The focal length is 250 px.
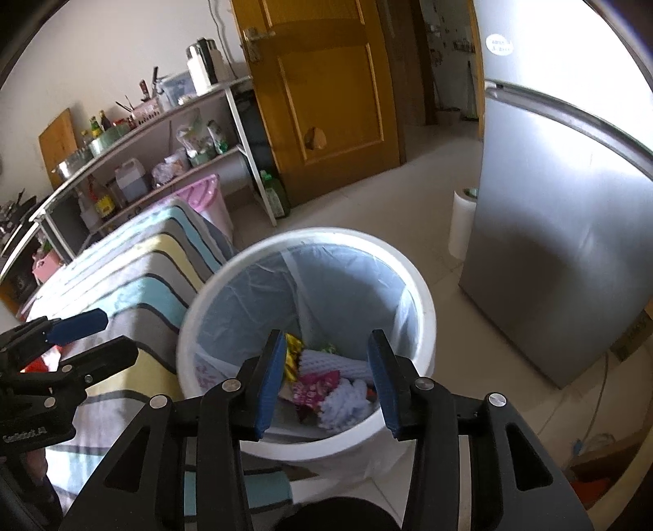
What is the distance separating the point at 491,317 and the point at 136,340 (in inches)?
30.50

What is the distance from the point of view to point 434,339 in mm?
170

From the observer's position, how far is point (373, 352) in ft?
0.35

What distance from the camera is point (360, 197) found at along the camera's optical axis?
1256 mm

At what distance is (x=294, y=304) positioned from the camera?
1.128ft

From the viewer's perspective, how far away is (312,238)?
29.2 centimetres

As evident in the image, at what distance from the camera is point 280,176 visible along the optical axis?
1.18 meters

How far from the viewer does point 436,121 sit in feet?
7.22

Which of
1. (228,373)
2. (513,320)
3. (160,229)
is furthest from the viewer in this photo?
(513,320)

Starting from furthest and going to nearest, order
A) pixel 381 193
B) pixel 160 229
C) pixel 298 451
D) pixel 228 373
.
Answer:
pixel 381 193 → pixel 160 229 → pixel 228 373 → pixel 298 451

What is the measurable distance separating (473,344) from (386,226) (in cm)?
62.3

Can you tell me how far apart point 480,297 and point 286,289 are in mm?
576

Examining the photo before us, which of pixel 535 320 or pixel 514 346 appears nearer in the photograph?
pixel 535 320

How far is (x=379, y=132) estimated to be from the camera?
125.0 centimetres

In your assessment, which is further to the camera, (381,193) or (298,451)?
(381,193)

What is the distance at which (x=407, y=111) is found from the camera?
80.06 inches

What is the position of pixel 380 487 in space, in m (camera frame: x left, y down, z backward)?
(-0.126, 0.484, -0.409)

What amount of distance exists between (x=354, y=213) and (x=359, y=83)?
715 millimetres

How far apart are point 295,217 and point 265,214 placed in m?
0.20

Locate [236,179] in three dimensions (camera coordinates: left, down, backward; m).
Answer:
(0.511, -0.554, -1.331)

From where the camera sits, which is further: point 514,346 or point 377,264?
point 514,346

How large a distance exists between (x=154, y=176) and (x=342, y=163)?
3.309ft

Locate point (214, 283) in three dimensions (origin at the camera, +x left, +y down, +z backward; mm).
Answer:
(125, 10, -266)
